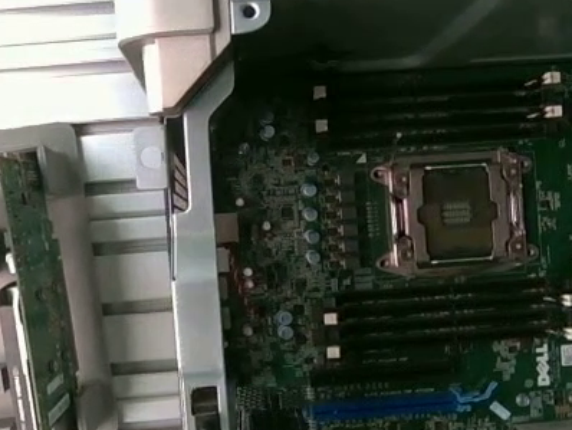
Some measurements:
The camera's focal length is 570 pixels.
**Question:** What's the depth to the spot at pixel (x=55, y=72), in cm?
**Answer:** Approximately 36.1 cm.

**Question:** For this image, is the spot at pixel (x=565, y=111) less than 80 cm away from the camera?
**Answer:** Yes.

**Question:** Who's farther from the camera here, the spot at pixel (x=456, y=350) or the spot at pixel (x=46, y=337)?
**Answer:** The spot at pixel (x=456, y=350).

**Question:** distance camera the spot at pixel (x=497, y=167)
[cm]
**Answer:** Approximately 36.5 cm.

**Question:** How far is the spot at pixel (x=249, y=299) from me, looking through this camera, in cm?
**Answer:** Approximately 34.7 cm.

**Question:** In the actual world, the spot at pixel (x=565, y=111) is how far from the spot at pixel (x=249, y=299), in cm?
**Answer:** Approximately 22.6 cm.

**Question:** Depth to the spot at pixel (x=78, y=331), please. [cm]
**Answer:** Approximately 34.8 cm.

